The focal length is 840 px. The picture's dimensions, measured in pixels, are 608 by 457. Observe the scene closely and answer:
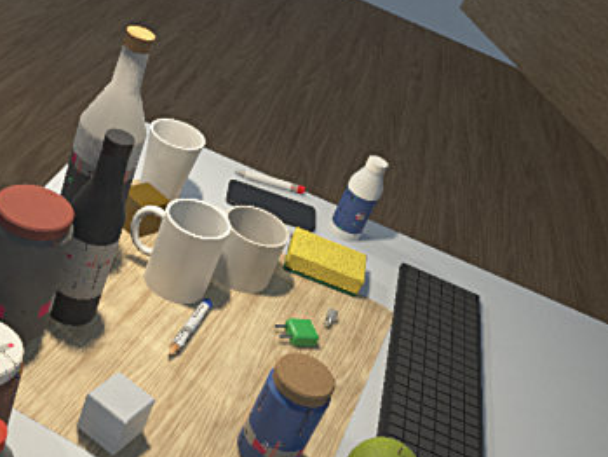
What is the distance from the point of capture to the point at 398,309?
46.44 inches

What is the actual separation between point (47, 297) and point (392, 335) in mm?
475

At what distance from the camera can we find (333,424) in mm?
958

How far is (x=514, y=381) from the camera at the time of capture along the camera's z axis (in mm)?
1171

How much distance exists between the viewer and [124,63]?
0.887 m

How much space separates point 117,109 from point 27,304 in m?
0.230

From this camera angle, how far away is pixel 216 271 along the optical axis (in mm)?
1093

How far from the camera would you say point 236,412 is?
914 millimetres

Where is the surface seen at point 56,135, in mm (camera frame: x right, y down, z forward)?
(-789, -296, 2647)

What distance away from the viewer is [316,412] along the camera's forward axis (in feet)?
2.669

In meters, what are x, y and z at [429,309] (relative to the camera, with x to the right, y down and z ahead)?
(0.178, 0.116, 1.208)

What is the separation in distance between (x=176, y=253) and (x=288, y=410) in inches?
10.67

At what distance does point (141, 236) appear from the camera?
43.72 inches
